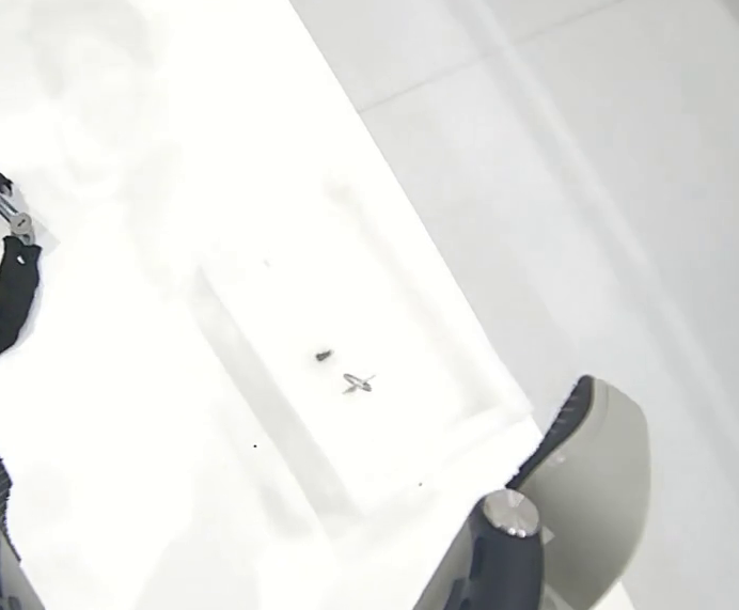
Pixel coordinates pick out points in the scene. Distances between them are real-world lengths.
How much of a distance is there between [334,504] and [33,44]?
50.0 centimetres

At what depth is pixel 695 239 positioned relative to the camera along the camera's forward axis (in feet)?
4.577

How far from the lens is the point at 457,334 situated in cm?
44.5

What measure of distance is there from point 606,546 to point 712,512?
4.692 feet

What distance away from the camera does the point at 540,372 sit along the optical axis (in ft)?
3.954

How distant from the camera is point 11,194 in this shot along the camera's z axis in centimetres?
38.5

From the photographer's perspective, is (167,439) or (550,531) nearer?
(550,531)

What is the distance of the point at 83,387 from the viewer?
379 mm

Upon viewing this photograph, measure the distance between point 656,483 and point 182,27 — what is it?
1.275 meters

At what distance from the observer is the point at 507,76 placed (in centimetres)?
137.1

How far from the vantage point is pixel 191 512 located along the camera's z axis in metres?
0.379

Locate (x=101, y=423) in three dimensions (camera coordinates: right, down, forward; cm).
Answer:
(-22.0, 9.6, 37.6)

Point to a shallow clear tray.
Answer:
(251, 356)

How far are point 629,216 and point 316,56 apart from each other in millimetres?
1073

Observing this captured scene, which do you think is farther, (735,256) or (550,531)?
(735,256)

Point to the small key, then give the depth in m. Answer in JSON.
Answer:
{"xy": [357, 381], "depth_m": 0.427}

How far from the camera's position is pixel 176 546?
36.9 centimetres

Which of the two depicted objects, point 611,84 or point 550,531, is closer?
point 550,531

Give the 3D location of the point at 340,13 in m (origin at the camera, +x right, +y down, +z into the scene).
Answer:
(-0.080, -0.695, 1.300)
